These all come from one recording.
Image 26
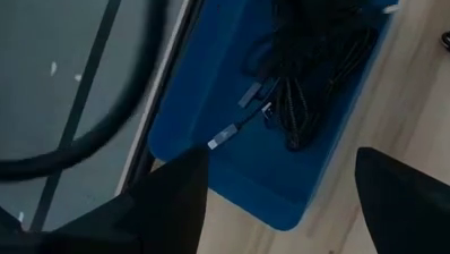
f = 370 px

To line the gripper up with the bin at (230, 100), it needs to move 0.04 m to the left.
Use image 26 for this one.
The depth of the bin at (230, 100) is 0.44 m.
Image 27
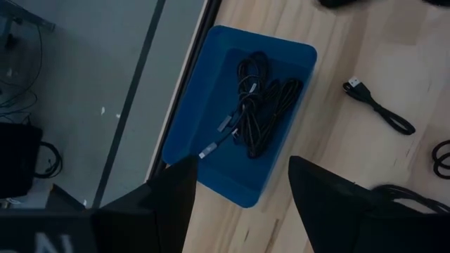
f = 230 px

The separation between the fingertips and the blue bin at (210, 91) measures 0.35 m.
